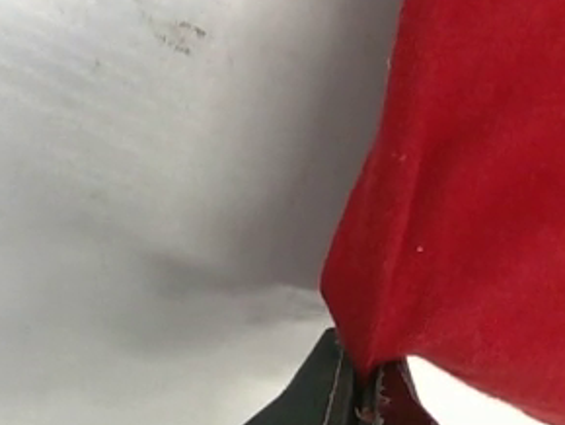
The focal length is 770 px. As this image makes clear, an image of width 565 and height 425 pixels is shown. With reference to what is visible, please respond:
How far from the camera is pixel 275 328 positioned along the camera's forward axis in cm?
17.8

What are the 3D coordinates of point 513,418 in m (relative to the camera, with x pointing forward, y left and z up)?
(0.216, -0.068, -0.060)

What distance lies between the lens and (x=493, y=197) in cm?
17.3

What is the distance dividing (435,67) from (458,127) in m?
0.015

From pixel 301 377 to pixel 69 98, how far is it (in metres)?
0.069

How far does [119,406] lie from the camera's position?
171mm

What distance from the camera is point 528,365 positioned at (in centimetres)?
19.3

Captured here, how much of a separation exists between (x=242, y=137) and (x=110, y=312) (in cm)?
4.5

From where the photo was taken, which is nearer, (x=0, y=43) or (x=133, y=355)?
(x=0, y=43)

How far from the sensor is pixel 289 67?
0.514ft

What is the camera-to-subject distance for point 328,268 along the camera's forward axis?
0.570 feet

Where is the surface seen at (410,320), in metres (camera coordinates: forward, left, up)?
(0.169, -0.029, -0.024)

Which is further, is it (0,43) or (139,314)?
(139,314)

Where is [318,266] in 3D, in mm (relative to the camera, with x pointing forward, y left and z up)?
(176, -9, -12)

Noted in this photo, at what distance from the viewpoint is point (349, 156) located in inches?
6.63

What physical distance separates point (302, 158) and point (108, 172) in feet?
0.130

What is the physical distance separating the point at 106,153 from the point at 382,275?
59mm

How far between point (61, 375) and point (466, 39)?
110 millimetres

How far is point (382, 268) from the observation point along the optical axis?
0.521ft

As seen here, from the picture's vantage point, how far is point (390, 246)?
161 millimetres

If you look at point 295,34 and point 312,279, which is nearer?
point 295,34
